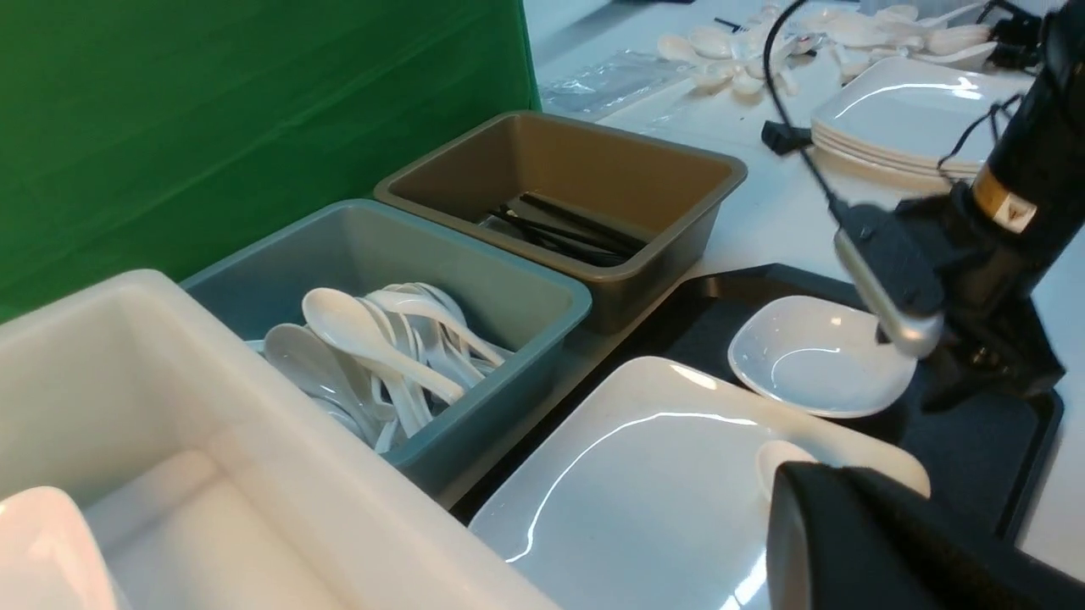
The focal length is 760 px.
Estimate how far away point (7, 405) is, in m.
0.501
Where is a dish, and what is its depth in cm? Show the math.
Location: (808, 358)
Edge pixels: (742, 327), (905, 388)
Apparent size = √((905 - 742)² + (388 - 327)²) = 174 px
Real size ≈ 12.6 cm
Depth = focal length · real size / apparent size = 760 · 12.6 / 174 = 55.0 cm
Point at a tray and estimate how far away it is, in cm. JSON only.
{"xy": [981, 443], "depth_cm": 53.4}
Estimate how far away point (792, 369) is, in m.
0.602
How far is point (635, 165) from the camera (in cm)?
79.7
